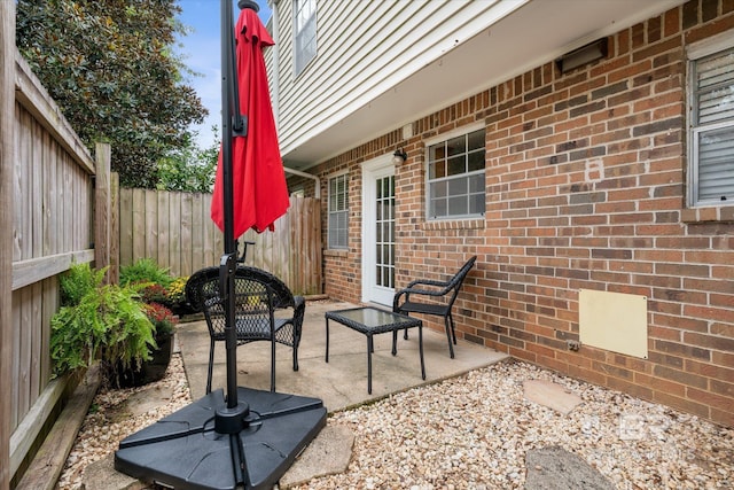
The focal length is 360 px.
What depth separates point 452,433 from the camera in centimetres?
199

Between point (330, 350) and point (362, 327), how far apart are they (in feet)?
3.09

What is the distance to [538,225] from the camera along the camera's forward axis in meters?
3.00

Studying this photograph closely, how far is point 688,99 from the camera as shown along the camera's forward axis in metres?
2.21

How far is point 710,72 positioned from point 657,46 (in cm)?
34

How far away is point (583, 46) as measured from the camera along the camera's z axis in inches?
104

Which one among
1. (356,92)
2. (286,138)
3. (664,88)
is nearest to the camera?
(664,88)

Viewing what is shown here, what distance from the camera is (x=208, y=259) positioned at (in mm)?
5324

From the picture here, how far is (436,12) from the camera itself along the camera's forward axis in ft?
9.65

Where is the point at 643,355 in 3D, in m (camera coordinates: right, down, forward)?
(1.84, 0.73, 2.39)

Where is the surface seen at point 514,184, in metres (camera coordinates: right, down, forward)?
(1.31, -0.54, 3.19)

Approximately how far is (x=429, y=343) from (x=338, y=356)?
3.15ft

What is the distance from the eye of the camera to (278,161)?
1986 mm

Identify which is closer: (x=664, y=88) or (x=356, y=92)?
(x=664, y=88)

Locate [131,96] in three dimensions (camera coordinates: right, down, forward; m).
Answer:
(-4.62, -2.90, 7.03)

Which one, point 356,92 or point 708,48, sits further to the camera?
point 356,92

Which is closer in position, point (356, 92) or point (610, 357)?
point (610, 357)

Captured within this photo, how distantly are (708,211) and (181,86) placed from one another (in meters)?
9.39

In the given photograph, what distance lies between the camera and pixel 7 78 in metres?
1.12

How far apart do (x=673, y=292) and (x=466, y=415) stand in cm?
151

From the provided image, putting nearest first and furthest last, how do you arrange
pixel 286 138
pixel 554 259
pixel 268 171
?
pixel 268 171 < pixel 554 259 < pixel 286 138

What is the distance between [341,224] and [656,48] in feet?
15.2

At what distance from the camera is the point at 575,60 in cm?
269
